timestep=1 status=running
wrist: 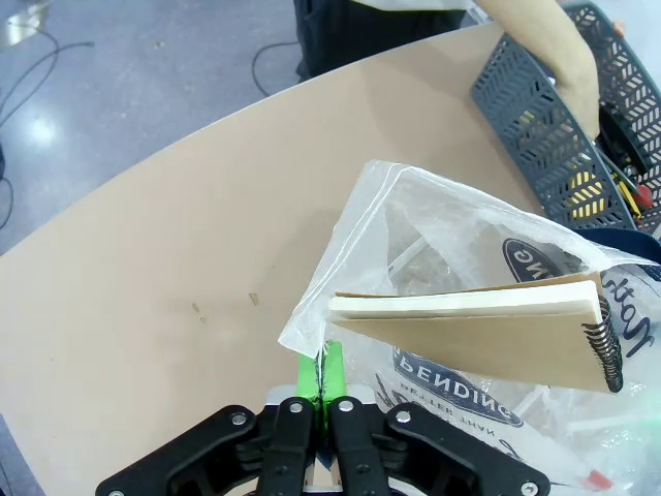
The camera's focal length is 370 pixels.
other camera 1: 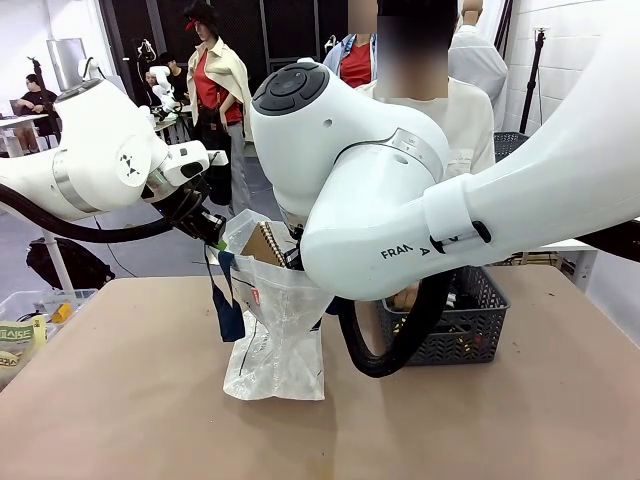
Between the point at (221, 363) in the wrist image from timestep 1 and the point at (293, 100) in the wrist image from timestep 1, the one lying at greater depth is the point at (293, 100) in the wrist image from timestep 1.
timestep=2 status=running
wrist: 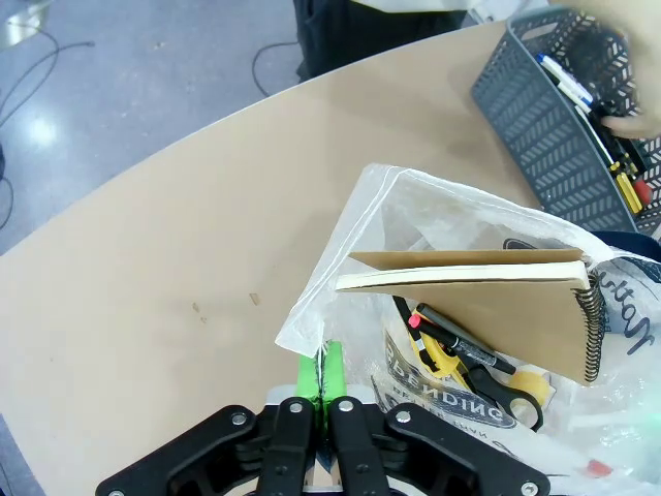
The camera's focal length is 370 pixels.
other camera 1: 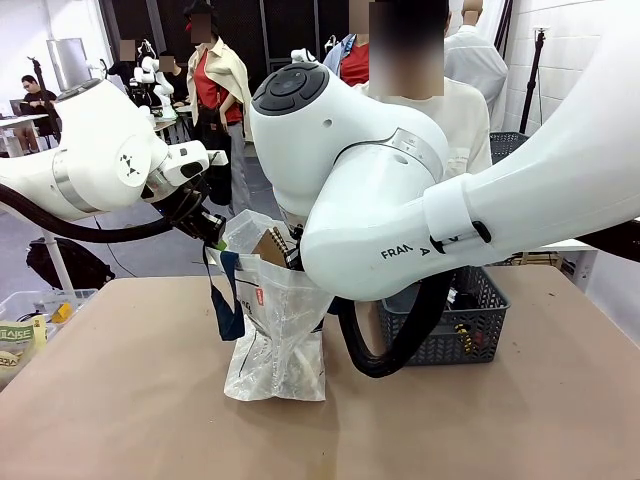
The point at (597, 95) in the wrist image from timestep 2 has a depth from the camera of 0.368 metres.
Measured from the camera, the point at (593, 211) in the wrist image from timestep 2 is 0.303 metres away.
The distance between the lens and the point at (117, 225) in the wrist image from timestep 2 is 0.356 metres.
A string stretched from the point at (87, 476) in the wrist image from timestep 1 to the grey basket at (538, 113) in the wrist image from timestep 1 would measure 0.598 metres.
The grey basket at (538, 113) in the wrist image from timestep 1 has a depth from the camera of 0.295 metres.
